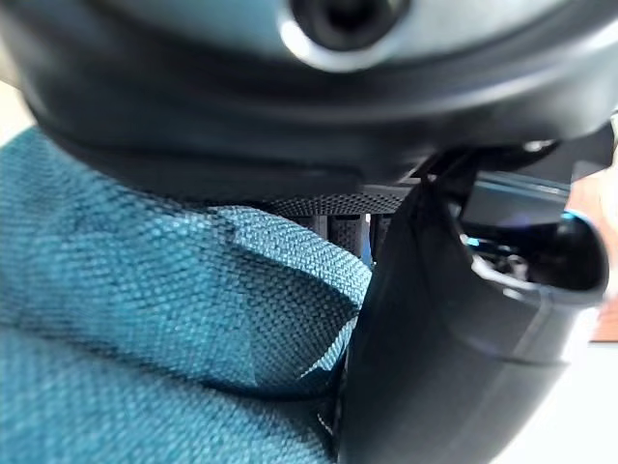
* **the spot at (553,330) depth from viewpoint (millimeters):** 54
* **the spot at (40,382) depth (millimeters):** 61
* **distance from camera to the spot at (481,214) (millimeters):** 61
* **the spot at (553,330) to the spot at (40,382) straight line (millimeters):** 104
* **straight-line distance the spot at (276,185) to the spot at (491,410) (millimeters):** 68
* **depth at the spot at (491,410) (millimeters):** 63
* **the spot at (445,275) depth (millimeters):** 58
